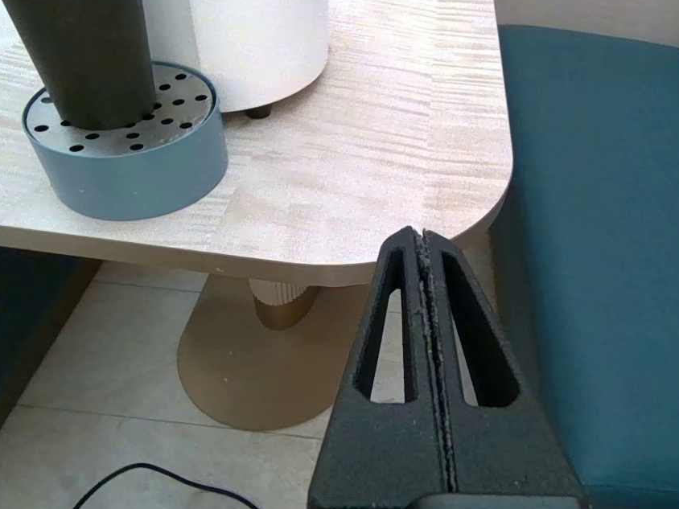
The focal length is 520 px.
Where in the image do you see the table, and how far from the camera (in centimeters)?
(369,138), 41.6 centimeters

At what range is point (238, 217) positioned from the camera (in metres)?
0.35

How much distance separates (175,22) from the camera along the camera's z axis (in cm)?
36.9

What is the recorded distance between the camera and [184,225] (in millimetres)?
344

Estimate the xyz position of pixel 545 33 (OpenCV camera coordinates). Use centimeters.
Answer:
(52.6, -56.5, 128.8)

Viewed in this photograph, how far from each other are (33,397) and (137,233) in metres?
0.93

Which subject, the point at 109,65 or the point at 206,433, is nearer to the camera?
the point at 109,65

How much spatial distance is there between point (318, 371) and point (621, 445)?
661 millimetres

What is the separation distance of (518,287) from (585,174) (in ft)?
0.83

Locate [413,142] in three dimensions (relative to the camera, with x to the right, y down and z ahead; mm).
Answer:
(60, -90, 414)

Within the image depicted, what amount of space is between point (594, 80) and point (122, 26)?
1.11 m

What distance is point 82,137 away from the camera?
32.9cm

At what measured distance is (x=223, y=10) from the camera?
365 mm

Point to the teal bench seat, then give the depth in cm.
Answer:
(658,283), 70.9 cm

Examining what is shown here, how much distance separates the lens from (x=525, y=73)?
113.9 cm

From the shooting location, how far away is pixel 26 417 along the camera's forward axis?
103.4 cm

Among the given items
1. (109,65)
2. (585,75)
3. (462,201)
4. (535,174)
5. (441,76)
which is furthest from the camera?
(585,75)

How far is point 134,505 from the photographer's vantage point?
91.7cm

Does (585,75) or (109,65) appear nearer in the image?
(109,65)
